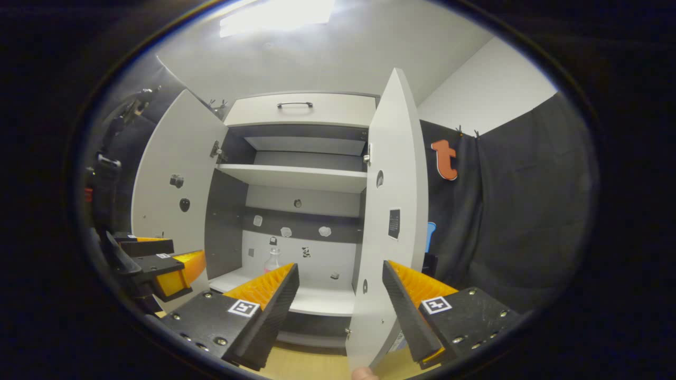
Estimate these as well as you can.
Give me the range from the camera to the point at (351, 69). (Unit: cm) 112.4 centimeters
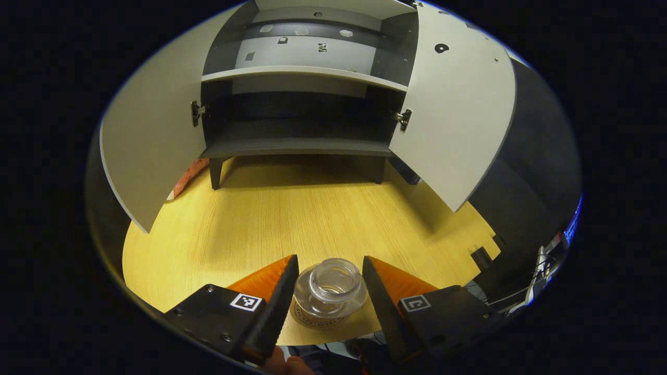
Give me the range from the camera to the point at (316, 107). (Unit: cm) 52.8 centimeters
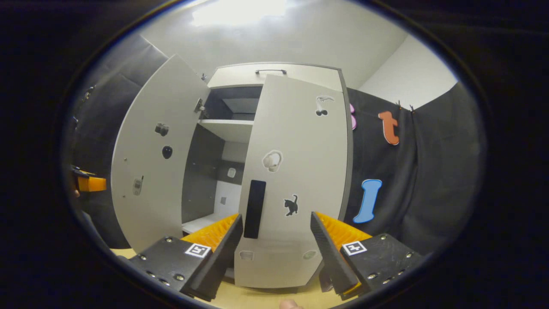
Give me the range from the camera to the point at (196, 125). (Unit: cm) 39.3 centimeters
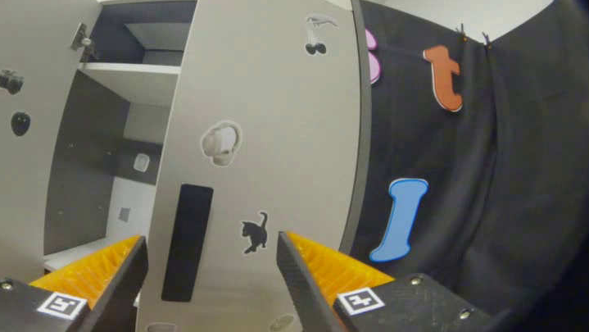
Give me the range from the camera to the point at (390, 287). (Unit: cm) 9.3 centimeters
